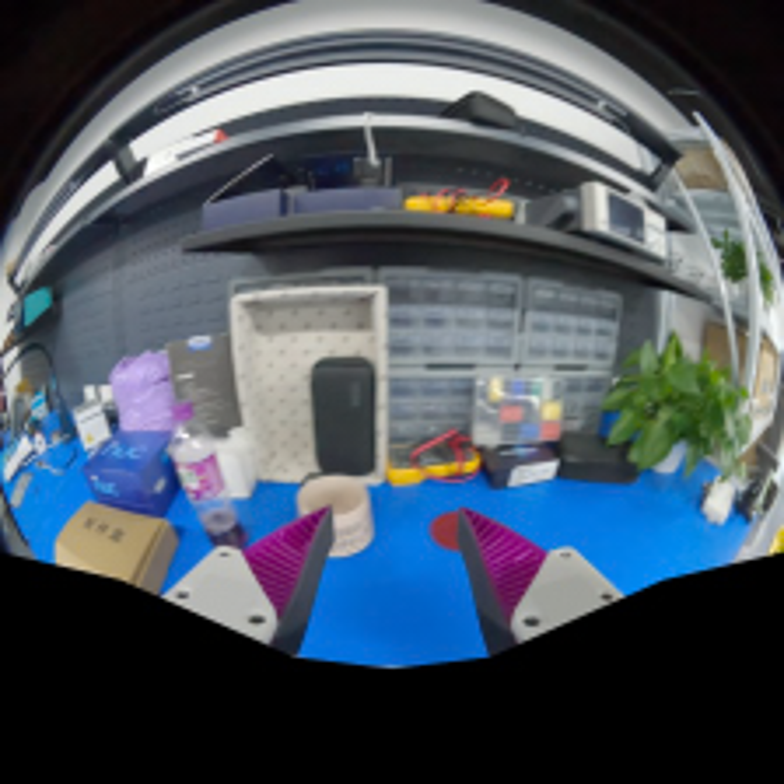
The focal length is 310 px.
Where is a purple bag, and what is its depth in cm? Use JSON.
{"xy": [148, 390], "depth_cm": 47.8}
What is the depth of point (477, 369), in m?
0.585
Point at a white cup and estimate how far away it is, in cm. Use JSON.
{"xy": [348, 516], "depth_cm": 35.7}
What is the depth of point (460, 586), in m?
0.333
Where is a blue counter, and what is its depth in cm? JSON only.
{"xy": [386, 579], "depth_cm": 34.9}
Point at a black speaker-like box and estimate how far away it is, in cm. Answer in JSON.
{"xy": [344, 414], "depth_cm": 50.1}
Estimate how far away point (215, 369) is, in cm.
50.6
